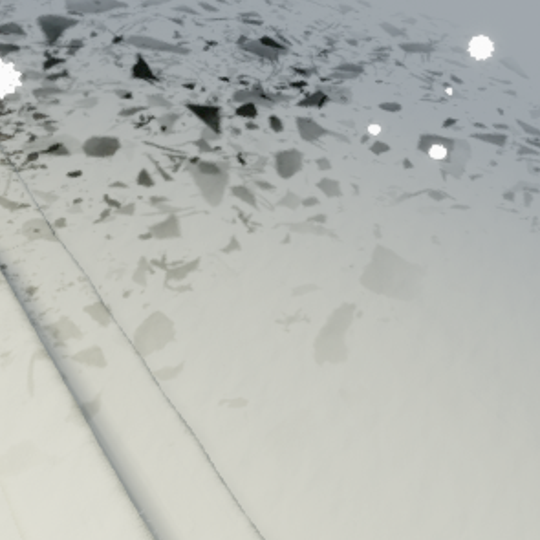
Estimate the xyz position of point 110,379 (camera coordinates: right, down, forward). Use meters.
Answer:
(-0.79, 0.54, 3.26)

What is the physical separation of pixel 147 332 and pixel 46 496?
1075 millimetres

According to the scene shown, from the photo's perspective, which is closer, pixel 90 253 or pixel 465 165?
pixel 90 253

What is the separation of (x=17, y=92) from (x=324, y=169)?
2.62 m

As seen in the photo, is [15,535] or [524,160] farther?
[524,160]

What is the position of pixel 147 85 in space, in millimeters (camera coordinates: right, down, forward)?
(-1071, -1668, 5257)

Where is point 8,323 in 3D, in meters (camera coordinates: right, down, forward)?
(-1.27, 0.23, 3.20)

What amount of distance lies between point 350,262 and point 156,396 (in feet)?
4.98

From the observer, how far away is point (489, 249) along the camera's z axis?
415 centimetres

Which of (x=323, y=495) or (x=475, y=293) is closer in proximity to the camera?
(x=323, y=495)

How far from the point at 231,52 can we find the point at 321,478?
14.1 feet

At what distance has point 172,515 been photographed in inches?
112

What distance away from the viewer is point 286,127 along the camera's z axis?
16.4 feet

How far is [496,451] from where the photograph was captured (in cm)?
315

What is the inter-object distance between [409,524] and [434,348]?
1028 mm

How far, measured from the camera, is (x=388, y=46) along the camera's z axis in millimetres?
6184

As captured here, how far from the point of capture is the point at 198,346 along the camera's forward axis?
138 inches

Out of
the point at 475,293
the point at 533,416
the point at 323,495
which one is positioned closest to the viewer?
the point at 323,495

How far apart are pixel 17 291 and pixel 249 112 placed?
96.5 inches

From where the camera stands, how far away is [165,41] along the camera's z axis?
5855mm

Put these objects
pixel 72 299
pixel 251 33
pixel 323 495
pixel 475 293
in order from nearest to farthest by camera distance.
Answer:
pixel 323 495 < pixel 72 299 < pixel 475 293 < pixel 251 33

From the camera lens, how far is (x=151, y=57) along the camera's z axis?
18.4ft

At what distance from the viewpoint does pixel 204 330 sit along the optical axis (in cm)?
358
